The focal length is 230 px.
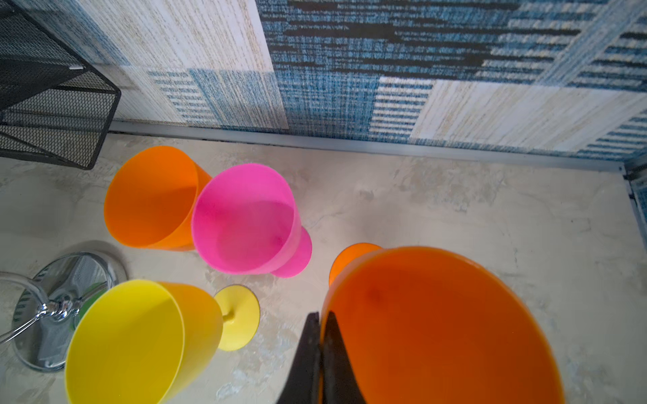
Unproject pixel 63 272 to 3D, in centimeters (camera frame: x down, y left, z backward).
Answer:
(9.9, 37.0, -32.8)

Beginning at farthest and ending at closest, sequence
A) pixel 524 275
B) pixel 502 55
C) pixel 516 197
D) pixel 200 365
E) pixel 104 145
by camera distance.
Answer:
pixel 104 145 > pixel 516 197 > pixel 524 275 > pixel 502 55 > pixel 200 365

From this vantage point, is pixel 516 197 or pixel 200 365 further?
pixel 516 197

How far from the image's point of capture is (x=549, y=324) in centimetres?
28.9

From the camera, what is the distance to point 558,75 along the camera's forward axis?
26.2 cm

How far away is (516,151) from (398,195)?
0.700 ft

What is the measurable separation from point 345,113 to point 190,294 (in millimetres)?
302

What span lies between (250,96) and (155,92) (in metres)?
0.16

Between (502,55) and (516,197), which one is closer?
(502,55)

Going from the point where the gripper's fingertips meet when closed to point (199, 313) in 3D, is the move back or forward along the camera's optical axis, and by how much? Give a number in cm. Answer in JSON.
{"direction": "forward", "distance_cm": 8.5}

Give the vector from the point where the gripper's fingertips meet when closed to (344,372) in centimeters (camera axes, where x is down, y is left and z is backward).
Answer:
(-0.5, -0.7, 3.0)

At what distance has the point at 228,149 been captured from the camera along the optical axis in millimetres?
395

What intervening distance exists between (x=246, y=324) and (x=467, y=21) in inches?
16.37

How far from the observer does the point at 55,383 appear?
0.30m

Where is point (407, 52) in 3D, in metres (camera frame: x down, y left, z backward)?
(-0.159, -0.102, -0.263)

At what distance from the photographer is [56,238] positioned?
368 millimetres

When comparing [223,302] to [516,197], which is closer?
[223,302]

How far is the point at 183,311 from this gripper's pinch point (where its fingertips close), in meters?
0.12

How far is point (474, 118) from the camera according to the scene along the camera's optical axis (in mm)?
331

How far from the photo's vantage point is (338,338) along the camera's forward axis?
3.09 inches

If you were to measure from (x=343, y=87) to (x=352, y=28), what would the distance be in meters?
0.07

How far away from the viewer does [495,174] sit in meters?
0.36

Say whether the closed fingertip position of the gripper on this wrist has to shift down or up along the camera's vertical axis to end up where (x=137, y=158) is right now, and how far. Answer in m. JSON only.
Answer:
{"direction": "up", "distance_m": 0.086}

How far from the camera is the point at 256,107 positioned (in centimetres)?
37.4

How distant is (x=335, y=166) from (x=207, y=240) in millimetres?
235

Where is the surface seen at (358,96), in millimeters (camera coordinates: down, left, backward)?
(-139, -55, -328)

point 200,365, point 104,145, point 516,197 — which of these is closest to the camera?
point 200,365
